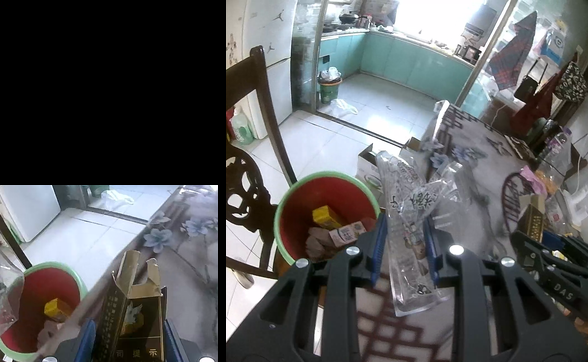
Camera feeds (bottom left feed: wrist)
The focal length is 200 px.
Q: Range to the table at pixel (208, 259)? Use a full sentence.
A: The photo places the table at pixel (208, 259) at a depth of 320 mm.
Q: How long would a straight line from the surface at (7, 248) to the table at pixel (208, 259) be? Use a full sentence.
A: The table at pixel (208, 259) lies at a distance from the surface at (7, 248) of about 1788 mm.
Q: Is the surface at (188, 197) nearer to the camera than the torn dark cigarette carton at pixel (133, 336), or the other way round? Use a full sentence.
A: Comparing how far the torn dark cigarette carton at pixel (133, 336) and the surface at (188, 197) are from the camera, the nearer is the torn dark cigarette carton at pixel (133, 336).
Q: Camera distance of the surface at (30, 236)? Use a full sentence.
A: From the lens, the surface at (30, 236) is about 1651 mm away.
Q: Please determine how far apart the surface at (30, 236) and the torn dark cigarette carton at pixel (133, 336) are. Use a full sentence.
A: The Euclidean distance from the surface at (30, 236) to the torn dark cigarette carton at pixel (133, 336) measures 1748 mm.
Q: How far from the surface at (135, 185) is the surface at (188, 197)? Use a full sentence.
A: Measured in 3D, the distance from the surface at (188, 197) to the surface at (135, 185) is 1704 mm.
Q: Is the surface at (135, 185) out past 820 mm from the camera?
A: yes
Q: Is the camera more than 4000 mm away from the surface at (6, 248)?
A: no
